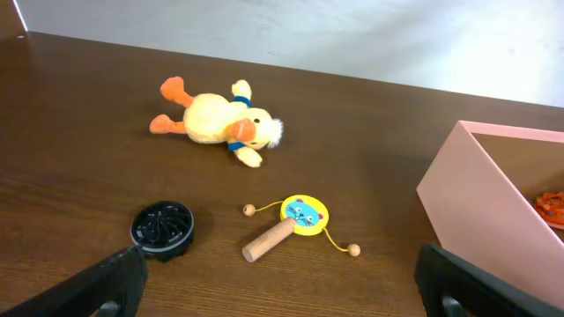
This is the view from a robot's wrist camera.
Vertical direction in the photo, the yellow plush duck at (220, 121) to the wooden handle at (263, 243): down.
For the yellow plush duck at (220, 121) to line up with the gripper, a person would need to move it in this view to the right.
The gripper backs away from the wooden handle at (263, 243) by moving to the right.
